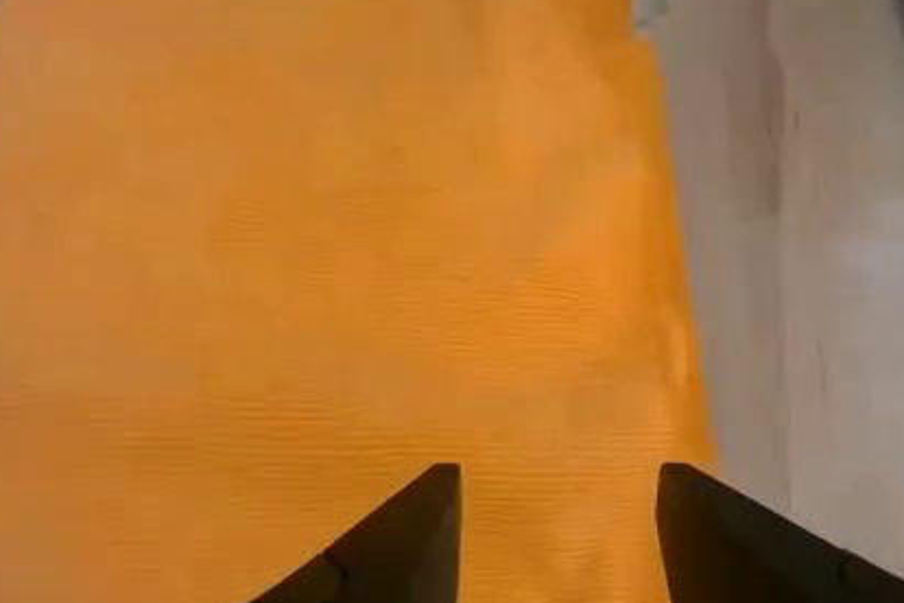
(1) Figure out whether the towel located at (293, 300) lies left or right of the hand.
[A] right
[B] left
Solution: [B] left
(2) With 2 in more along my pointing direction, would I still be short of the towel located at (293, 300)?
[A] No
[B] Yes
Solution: [B] Yes
